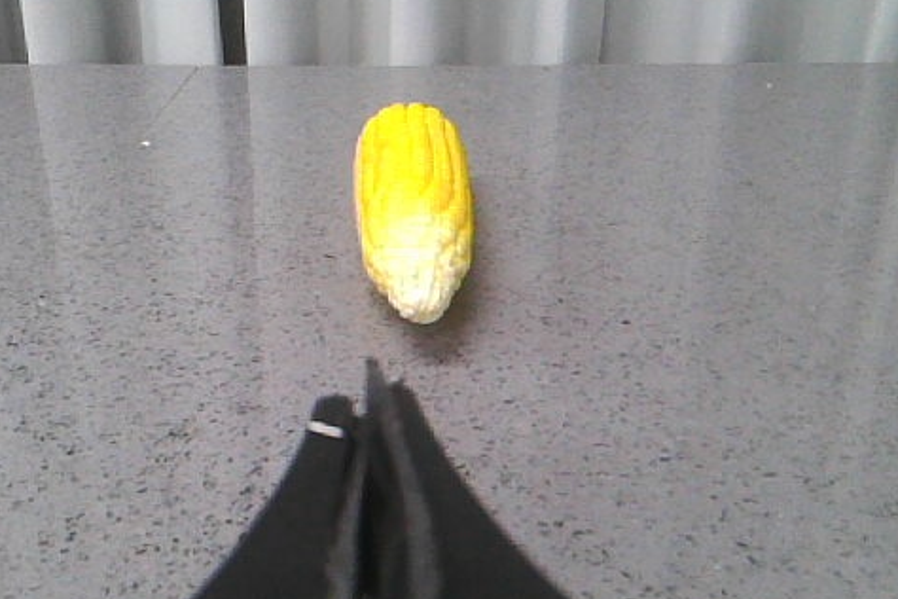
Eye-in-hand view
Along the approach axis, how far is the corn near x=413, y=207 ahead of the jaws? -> about 22.0cm
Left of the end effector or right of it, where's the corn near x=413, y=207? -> right
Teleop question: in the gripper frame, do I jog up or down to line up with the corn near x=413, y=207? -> down
